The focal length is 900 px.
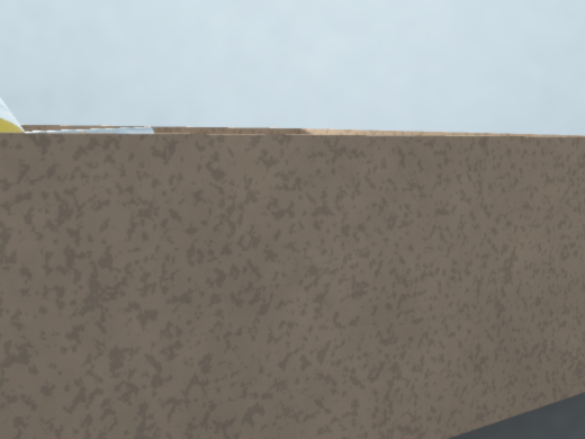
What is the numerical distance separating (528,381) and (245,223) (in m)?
0.25

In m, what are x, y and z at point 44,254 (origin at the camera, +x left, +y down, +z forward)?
(0.093, 0.013, 0.336)

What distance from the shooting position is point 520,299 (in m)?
0.54

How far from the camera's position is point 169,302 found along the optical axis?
376mm

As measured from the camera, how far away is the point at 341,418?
450mm

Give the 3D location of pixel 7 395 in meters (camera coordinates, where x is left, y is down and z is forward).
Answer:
(0.105, 0.065, 0.332)

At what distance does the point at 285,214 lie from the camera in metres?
0.41

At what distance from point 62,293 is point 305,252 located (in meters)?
0.12

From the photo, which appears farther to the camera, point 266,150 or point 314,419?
point 314,419

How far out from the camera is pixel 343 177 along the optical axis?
17.17 inches

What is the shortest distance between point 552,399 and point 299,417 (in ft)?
0.72

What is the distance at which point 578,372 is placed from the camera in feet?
1.96

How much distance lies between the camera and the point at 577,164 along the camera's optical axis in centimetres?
57.3

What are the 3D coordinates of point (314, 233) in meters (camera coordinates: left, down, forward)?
(-0.010, 0.007, 0.427)

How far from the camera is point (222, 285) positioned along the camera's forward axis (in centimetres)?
39.3

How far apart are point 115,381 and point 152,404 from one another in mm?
22

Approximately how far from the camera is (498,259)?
52.6cm

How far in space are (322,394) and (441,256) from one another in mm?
106

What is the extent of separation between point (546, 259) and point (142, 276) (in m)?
0.29
